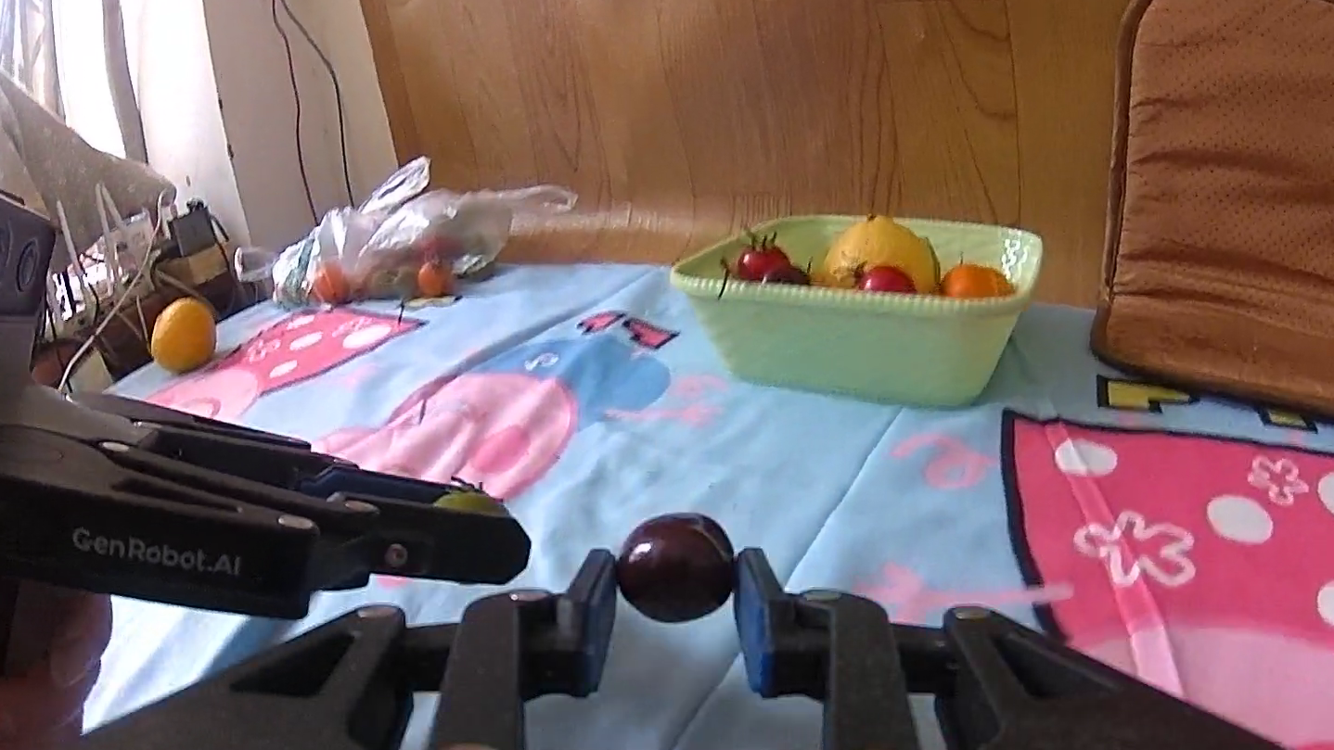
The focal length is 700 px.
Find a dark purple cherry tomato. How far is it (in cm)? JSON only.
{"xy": [673, 567], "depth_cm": 13.6}
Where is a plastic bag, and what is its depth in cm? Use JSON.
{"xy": [400, 237], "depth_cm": 55.1}
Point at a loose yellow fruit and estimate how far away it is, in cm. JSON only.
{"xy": [181, 335], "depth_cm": 48.2}
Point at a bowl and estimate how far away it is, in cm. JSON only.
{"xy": [855, 353], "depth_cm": 28.8}
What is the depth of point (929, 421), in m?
0.275
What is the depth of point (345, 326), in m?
0.518
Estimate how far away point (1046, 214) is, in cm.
41.0
